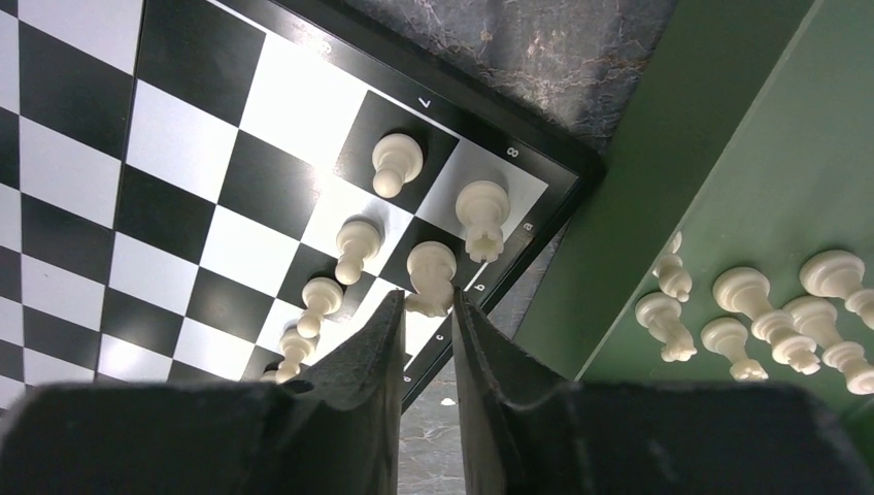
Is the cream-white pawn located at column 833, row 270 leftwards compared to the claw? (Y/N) N
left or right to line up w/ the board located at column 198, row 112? left
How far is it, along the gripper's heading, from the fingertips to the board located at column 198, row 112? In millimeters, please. 40
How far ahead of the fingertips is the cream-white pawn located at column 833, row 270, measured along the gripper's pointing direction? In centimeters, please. 1.6
